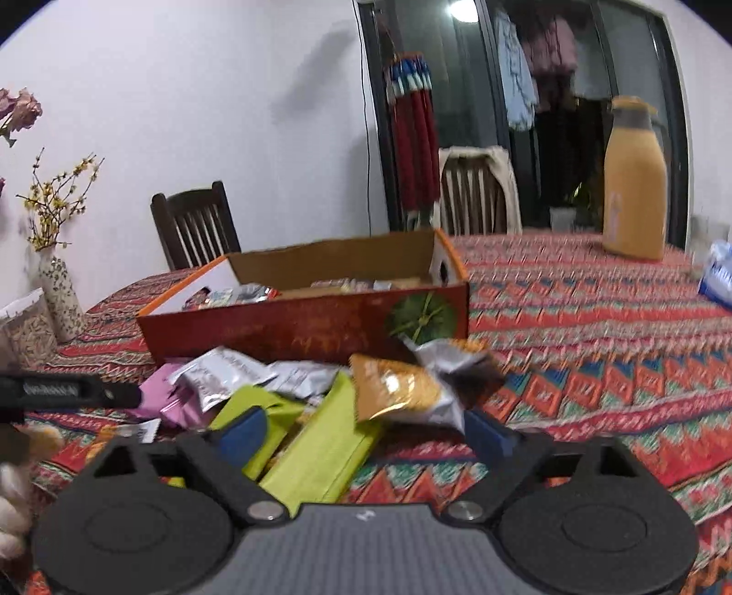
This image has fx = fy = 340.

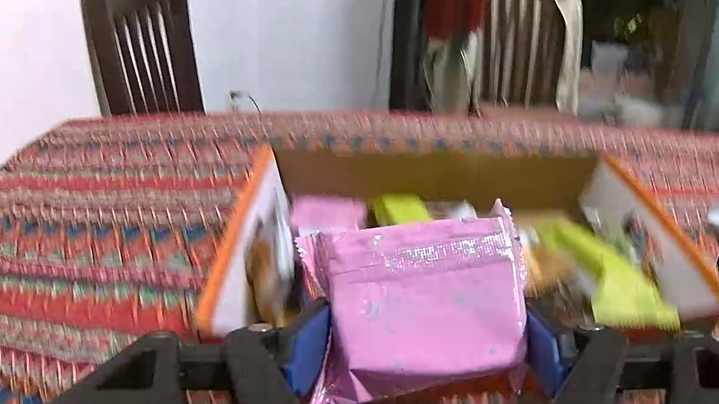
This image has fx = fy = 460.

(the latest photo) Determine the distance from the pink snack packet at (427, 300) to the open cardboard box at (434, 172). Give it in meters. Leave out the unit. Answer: 0.297
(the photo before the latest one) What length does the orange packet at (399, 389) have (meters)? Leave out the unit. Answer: 0.065
